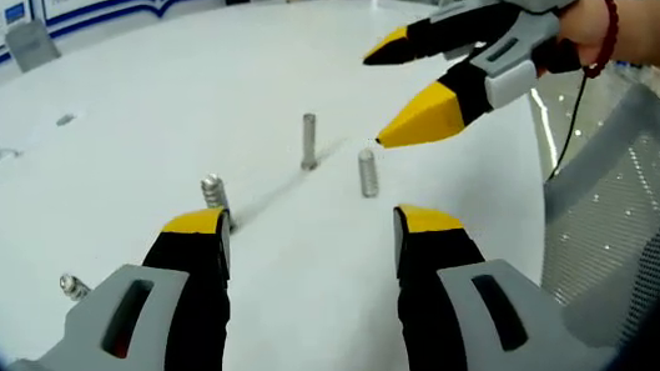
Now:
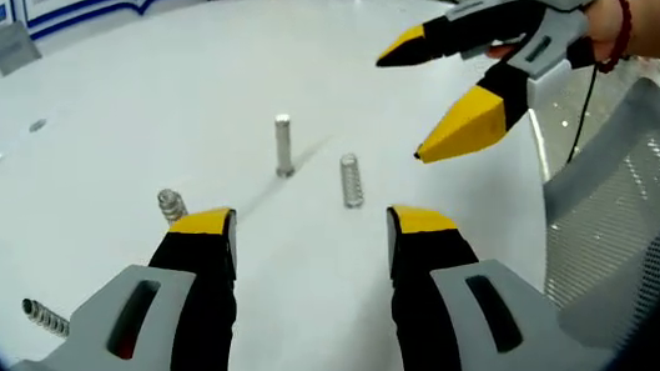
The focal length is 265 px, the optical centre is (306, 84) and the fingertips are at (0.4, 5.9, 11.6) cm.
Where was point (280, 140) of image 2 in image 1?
[305, 135]
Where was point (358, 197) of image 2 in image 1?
[374, 189]
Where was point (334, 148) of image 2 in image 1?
[354, 144]
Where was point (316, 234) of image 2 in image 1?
[336, 220]
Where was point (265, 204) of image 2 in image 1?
[287, 196]
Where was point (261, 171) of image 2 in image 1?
[285, 165]
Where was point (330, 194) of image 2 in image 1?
[348, 186]
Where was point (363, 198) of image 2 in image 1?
[379, 191]
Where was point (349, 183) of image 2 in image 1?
[367, 176]
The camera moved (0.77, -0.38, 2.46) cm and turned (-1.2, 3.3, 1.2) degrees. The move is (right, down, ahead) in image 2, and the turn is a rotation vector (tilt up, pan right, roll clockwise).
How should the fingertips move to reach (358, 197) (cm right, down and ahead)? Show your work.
Match in image 1: (374, 189)
Lens distortion: small
With the camera's turn undone = (374, 189) rotated by (1.2, -3.3, -1.2) degrees = (360, 180)
Shift in y = 180 - 197 = -17 px
Pixels from centre = 180 - 84 = 96 px
Depth = (focal length × move down - pixels from centre × move ahead) / shift = (265 × (-0.38) - 96 × 2.46) / (-17) = (-100.7 - 236.16) / (-17) = -336.86 / (-17) = 19.8 cm
Right of the camera ≈ 4.2 cm
Down from the camera ≈ 9.2 cm
From the fingertips = (right, down, depth) - fingertips = (4.2, 9.2, 19.8) - (0.4, 5.9, 11.6) = (3.8, 3.3, 8.2) cm
Is that point where the fingertips would close? no
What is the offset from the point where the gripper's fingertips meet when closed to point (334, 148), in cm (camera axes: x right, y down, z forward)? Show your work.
Match in image 1: (354, 144)
Lens distortion: too large to triangulate
Estimated depth ≈ 25.8 cm
Right of the camera ≈ 2.9 cm
Down from the camera ≈ 6.3 cm
From the fingertips = (right, down, depth) - fingertips = (2.9, 6.3, 25.8) - (0.4, 5.9, 11.6) = (2.5, 0.4, 14.2) cm
Is that point where the fingertips would close? no
